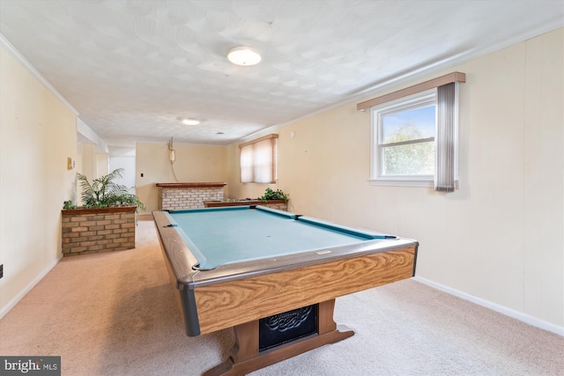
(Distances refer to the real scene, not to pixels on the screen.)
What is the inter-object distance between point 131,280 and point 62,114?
254cm

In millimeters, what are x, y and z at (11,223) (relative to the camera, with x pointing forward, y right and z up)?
(2223, -2286, -297)

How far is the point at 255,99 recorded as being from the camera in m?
3.73

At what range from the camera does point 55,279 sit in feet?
9.34

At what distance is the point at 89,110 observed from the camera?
165 inches

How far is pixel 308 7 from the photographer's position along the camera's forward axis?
168 centimetres

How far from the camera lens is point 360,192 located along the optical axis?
11.4ft

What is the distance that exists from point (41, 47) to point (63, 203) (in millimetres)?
2325

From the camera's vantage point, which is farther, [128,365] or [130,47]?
[130,47]

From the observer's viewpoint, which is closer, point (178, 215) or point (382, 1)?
point (382, 1)

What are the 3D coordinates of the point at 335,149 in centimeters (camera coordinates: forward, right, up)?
(394, 80, 58)

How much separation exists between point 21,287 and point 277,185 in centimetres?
405

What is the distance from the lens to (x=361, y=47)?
7.20ft

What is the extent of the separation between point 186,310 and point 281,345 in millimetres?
890

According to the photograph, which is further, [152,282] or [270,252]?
[152,282]

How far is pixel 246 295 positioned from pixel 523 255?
7.37 ft

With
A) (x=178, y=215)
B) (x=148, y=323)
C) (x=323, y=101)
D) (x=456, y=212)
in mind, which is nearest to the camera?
(x=148, y=323)

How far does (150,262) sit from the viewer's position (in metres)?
3.46

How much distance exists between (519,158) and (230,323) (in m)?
2.41

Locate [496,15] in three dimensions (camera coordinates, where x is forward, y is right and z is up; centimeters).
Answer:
(176, 143, 115)

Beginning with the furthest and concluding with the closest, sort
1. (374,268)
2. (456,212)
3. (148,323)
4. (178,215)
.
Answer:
(178,215), (456,212), (148,323), (374,268)

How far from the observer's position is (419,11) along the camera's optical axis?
1729mm

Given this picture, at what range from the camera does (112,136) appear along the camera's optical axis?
6.72 meters
